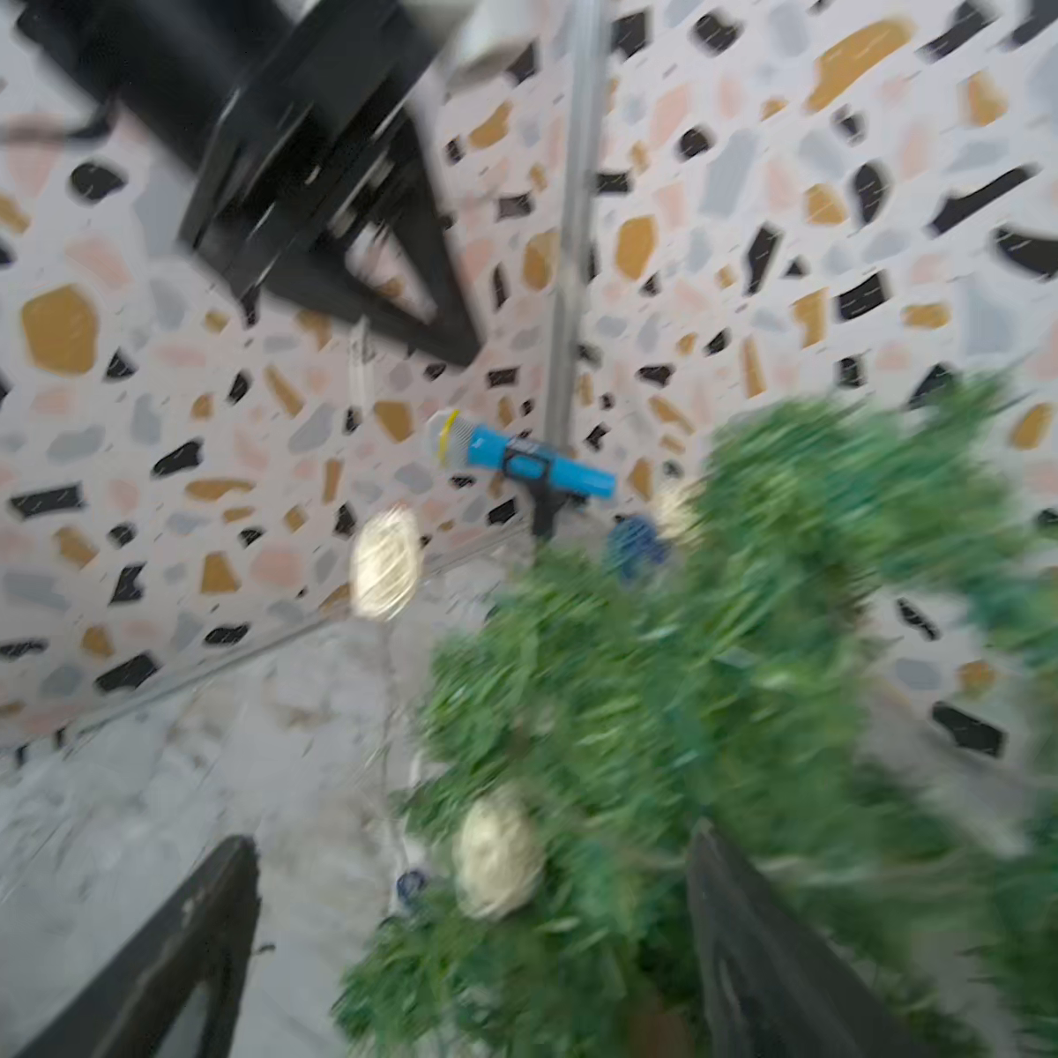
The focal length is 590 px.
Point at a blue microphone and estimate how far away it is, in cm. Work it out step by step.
Pixel: (461, 443)
Edges: (425, 428), (591, 497)
Size in the image = √((591 - 425)² + (497 - 428)²) = 180 px
Actual size ≈ 15.9 cm
Depth = focal length · actual size / size in the image = 590 · 15.9 / 180 = 52.1 cm
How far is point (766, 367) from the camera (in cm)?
59.7
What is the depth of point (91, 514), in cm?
53.7
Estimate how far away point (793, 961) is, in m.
0.067
